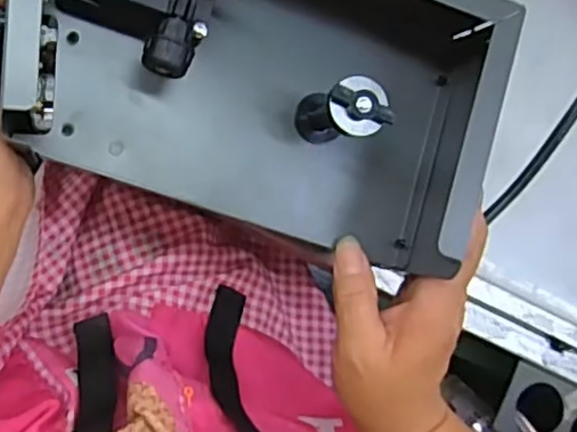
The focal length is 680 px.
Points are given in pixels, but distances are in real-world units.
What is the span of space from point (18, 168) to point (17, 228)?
33 millimetres

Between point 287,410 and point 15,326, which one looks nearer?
point 15,326

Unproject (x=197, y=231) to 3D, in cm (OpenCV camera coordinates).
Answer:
(-7.0, 1.2, 51.4)

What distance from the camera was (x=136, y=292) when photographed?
0.49m

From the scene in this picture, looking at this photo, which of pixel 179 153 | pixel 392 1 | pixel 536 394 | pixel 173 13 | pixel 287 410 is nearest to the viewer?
pixel 173 13

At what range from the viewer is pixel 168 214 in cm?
51.7

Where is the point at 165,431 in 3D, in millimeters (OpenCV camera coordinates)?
(-65, 112, 361)

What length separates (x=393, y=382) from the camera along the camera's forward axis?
38.5 cm

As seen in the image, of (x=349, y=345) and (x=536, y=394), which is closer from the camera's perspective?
(x=349, y=345)

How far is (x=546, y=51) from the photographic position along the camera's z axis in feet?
1.76

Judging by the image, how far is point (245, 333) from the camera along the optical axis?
51.7 centimetres

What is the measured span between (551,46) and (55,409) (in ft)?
1.43

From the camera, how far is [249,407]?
1.536 feet

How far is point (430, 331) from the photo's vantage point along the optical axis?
1.237ft

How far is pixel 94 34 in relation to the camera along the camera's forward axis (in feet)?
1.14

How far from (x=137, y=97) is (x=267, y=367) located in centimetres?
23.9

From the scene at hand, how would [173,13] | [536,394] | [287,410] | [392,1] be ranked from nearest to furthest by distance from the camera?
[173,13], [392,1], [287,410], [536,394]

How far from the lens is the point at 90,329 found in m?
0.45

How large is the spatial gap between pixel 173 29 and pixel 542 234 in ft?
1.18

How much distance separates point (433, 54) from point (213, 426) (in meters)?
0.25

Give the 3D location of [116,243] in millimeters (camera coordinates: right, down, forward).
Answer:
(-132, 21, 512)

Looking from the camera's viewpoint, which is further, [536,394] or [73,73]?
[536,394]
